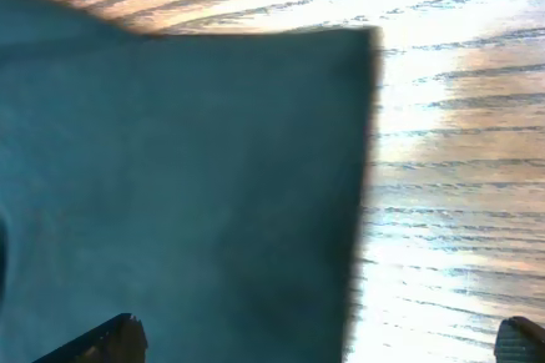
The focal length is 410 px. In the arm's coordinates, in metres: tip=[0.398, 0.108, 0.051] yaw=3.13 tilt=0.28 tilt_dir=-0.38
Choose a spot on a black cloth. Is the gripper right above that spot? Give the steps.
Black cloth: at (144, 164)
Spot straight below the gripper: (361, 234)
Offset right in the image ≈ -0.089 m
Offset up in the image ≈ 0.020 m
Image right, in the arm's axes = (cos(yaw), sin(yaw)) = (cos(3.13), sin(3.13)) = (-1.000, 0.012)
Image up, in the arm's axes = (-sin(yaw), cos(yaw)) = (-0.012, -1.000)
Move = offset right · image right + offset up · image up = -0.089 · (-1.000, 0.012) + 0.020 · (-0.012, -1.000) = (0.089, -0.021) m
Goal = tip + move = (0.398, 0.108) + (0.089, -0.021) = (0.487, 0.087) m
Distance to move = √(0.089² + (-0.021)²) = 0.091 m
Lined up (within 0.02 m)? 0.091 ≥ 0.02, so no
